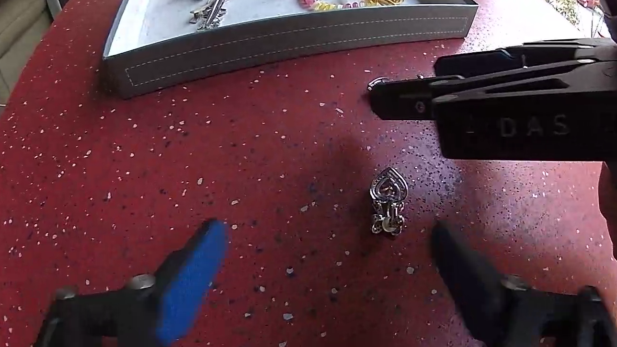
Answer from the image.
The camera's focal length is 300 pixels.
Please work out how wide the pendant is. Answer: 0.6 in
